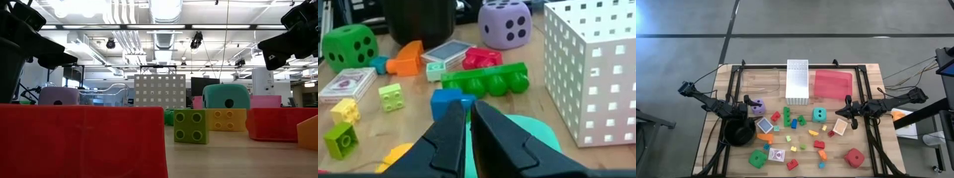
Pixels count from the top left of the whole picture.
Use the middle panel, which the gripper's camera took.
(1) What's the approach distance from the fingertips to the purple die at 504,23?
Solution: about 43.2 centimeters
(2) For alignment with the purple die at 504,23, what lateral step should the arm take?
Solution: right by 9.8 centimeters
